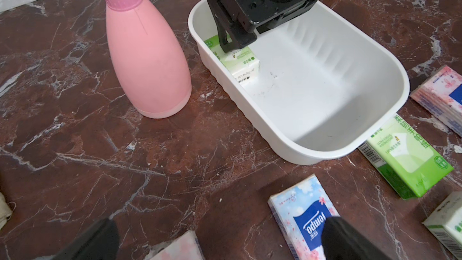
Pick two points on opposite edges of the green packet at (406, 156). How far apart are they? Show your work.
Real size ≈ 5.6 cm
Edge pixels: (384, 177), (425, 140)
Size in pixels = √((425 − 384)² + (177 − 140)²) = 55 px
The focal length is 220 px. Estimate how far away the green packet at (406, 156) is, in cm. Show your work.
Distance = focal length × real size ÷ size in pixels = 220 × 5.6 ÷ 55 = 22.4 cm
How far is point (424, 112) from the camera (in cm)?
27.7
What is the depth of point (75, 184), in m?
0.25
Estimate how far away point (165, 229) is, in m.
0.22
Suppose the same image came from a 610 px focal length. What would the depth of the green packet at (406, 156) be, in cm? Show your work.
Distance = focal length × real size ÷ size in pixels = 610 × 5.6 ÷ 55 = 62.1 cm
